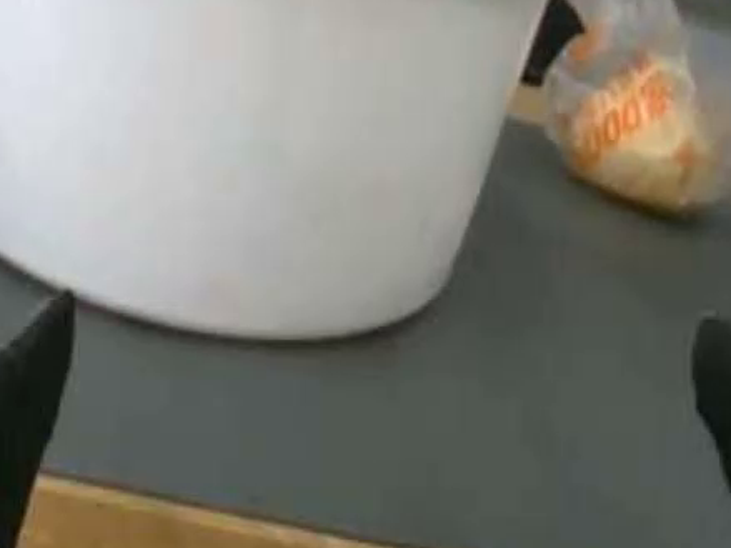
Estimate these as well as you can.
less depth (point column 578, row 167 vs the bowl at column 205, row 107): bowl at column 205, row 107
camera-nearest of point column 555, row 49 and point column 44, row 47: point column 44, row 47
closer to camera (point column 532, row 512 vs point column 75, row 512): point column 75, row 512
